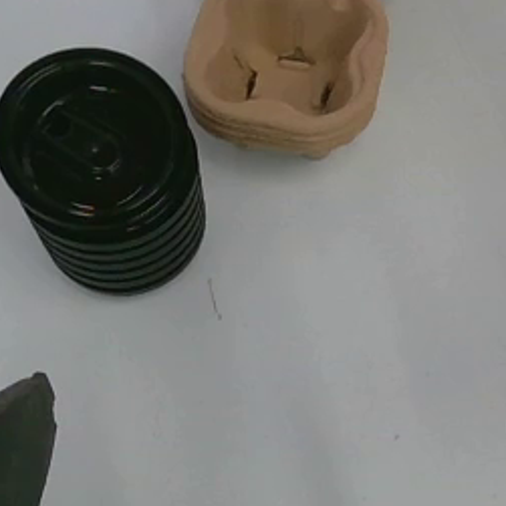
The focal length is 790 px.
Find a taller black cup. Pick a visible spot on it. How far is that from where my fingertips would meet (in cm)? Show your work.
Where the fingertips would meet: pixel (277, 396), depth ≈ 14.9 cm
Taller black cup: pixel (93, 144), depth ≈ 38.0 cm
Ahead = object depth − fingertip depth = 38.0 − 14.9 = 23.1 cm
Right of the fingertips ≈ -9.2 cm
Down from the fingertips ≈ -9.4 cm
Total distance = √(ahead² + right² + down²) = √(23.1² + (-9.2)² + (-9.4)²) = 26.6 cm
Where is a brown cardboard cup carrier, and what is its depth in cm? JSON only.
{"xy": [287, 53], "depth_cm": 46.7}
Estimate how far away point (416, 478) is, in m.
0.393
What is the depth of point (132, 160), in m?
0.378
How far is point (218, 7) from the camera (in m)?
0.436
